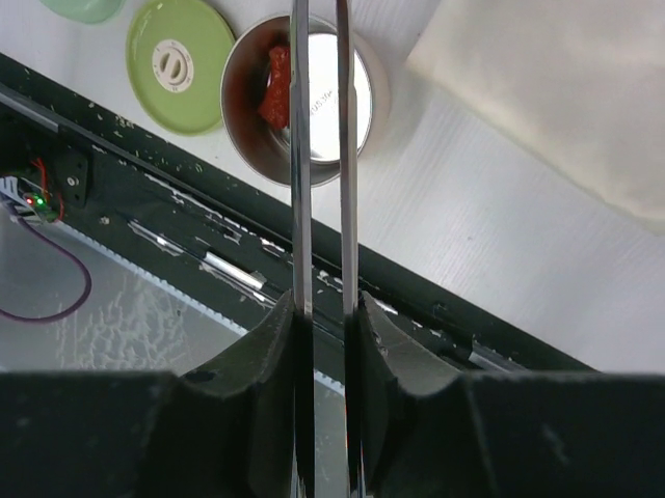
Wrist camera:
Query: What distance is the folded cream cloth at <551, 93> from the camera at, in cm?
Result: About 26.6cm.
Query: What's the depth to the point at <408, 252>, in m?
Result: Approximately 0.359m.
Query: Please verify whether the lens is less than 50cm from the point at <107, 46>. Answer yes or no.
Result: yes
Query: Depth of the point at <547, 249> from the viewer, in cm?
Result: The camera is 31.9cm from the point at <547, 249>.
